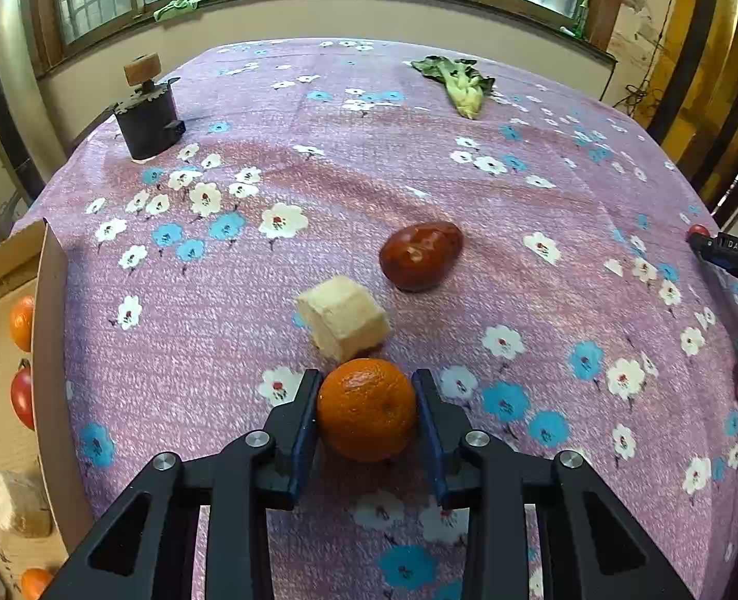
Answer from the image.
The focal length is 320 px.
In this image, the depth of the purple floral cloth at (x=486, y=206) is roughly 19.3 centimetres.
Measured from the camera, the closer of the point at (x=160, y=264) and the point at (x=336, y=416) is the point at (x=336, y=416).
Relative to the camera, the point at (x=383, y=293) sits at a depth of 15.4 centimetres.
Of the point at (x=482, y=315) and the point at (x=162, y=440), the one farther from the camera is the point at (x=482, y=315).
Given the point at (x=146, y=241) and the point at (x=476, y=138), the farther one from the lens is the point at (x=476, y=138).
